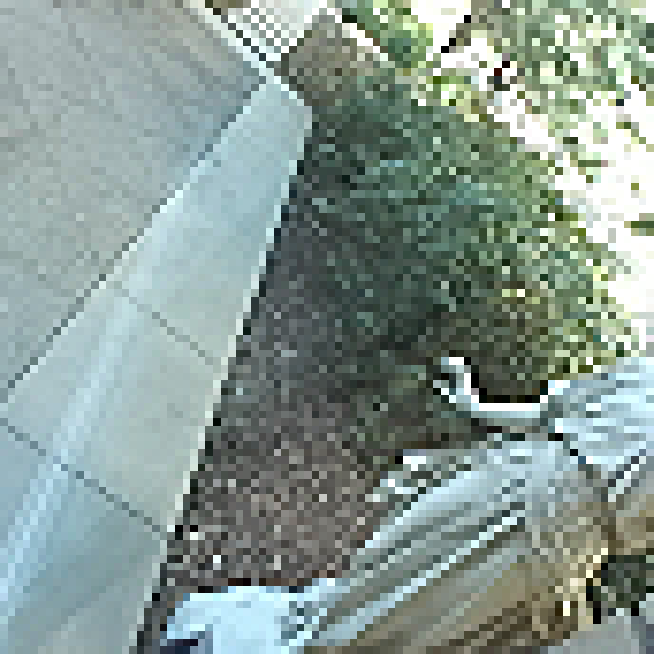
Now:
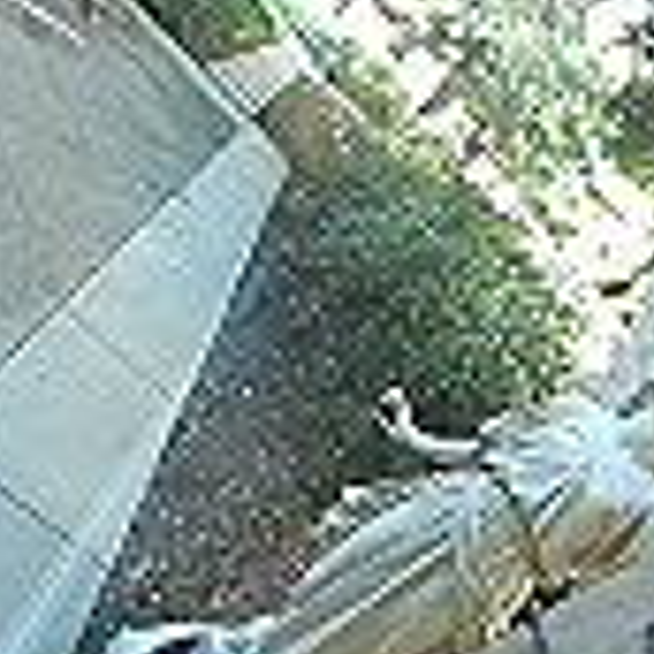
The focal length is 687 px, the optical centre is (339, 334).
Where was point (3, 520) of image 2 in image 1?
[63, 490]
